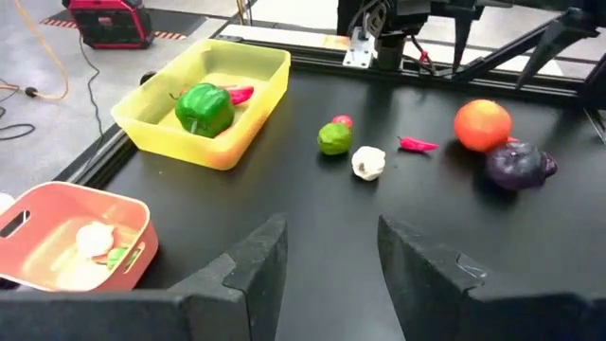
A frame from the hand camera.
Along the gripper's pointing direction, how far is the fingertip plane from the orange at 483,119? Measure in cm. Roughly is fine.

32 cm

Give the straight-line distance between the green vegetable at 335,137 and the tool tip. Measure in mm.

328 mm

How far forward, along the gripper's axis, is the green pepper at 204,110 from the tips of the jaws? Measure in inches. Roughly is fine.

13 in

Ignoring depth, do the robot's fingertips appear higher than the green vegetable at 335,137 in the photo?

No

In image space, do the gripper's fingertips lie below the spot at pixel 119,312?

No

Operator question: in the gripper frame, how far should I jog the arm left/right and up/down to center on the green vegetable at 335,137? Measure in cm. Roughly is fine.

Right by 3 cm, down by 4 cm

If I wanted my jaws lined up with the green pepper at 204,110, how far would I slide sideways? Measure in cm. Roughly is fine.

Left by 15 cm

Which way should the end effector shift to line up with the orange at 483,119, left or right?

Right

